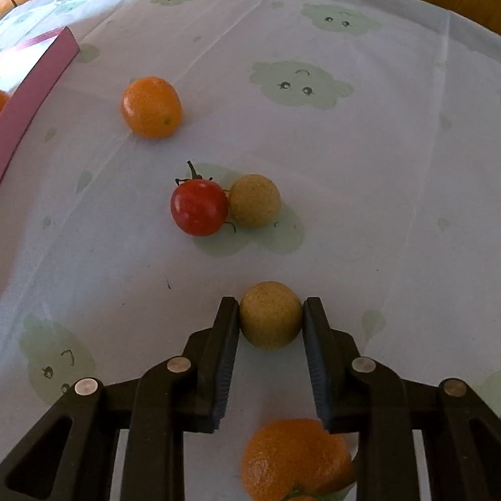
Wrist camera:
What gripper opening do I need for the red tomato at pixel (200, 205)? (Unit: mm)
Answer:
Approx. 26 millimetres
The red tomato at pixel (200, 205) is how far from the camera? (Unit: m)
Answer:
Approx. 0.127 metres
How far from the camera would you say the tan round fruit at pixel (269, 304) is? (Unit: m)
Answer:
Approx. 0.112 metres
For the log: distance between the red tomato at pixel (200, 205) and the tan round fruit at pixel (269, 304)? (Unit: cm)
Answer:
Approx. 5.0 centimetres
